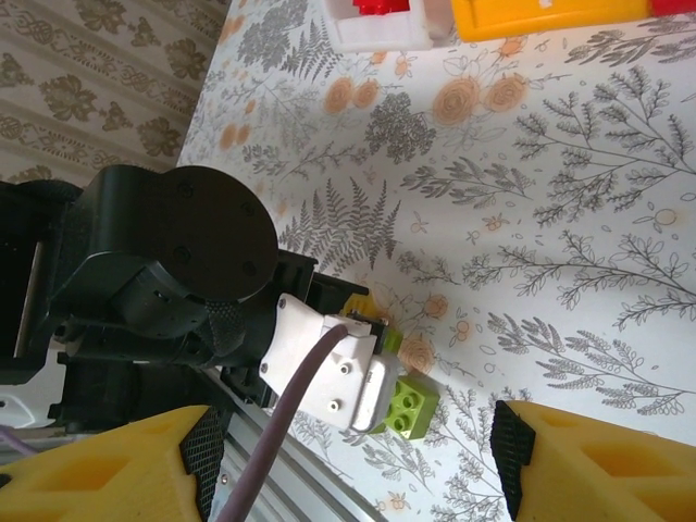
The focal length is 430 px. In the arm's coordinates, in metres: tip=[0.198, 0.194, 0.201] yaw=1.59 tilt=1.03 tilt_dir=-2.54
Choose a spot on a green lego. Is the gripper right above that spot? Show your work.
Green lego: at (414, 401)
Where the gripper would land: (593, 414)
Offset right in the picture ≈ -0.100 m
Offset up in the picture ≈ 0.011 m
Picture right, in the arm's axes = (cos(yaw), sin(yaw)) = (cos(1.59), sin(1.59)) = (-0.019, 1.000)
Picture up, in the arm's axes = (-sin(yaw), cos(yaw)) = (-1.000, -0.019)
Move = offset right × picture right + offset up × picture up = -0.100 × (-0.019, 1.000) + 0.011 × (-1.000, -0.019) = (-0.009, -0.100) m
Goal = tip + move = (0.198, 0.194) + (-0.009, -0.100) = (0.189, 0.094) m
Distance to move = √((-0.009)² + (-0.100)²) = 0.100 m
Lined up (within 0.02 m)? 0.100 ≥ 0.02, so no
